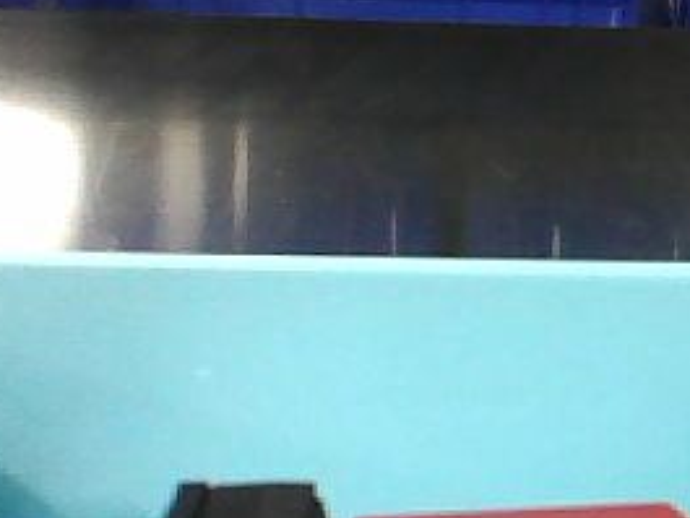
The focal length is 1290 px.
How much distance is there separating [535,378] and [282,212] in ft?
0.547

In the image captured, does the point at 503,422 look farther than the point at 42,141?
No

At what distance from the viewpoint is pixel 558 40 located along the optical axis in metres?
0.510

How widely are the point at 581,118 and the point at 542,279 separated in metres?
0.206

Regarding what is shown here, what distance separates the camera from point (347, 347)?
0.306 m

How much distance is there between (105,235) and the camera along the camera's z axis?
1.475ft

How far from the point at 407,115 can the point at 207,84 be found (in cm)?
8.0

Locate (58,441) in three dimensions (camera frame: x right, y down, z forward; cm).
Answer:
(-7.1, 4.5, 33.7)

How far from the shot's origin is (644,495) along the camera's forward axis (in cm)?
33.1

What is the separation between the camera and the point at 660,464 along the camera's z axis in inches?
12.84

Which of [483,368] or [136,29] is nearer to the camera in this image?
[483,368]

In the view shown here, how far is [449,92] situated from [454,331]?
0.691 feet

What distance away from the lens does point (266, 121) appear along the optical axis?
0.486 metres

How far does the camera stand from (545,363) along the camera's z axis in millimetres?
304

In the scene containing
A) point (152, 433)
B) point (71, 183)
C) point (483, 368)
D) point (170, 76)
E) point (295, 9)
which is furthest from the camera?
point (295, 9)

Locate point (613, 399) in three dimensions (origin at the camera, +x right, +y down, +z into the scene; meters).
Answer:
(0.066, 0.035, 0.310)

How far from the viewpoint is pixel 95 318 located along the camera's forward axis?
0.307 meters

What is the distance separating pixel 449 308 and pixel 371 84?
220 mm

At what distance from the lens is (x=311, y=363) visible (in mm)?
311

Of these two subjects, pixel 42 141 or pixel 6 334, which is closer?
pixel 6 334

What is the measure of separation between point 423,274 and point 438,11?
0.737m

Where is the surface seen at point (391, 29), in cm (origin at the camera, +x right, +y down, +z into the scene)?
(1.9, -9.4, 52.0)

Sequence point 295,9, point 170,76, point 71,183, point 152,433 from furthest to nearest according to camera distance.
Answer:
point 295,9 > point 170,76 > point 71,183 > point 152,433
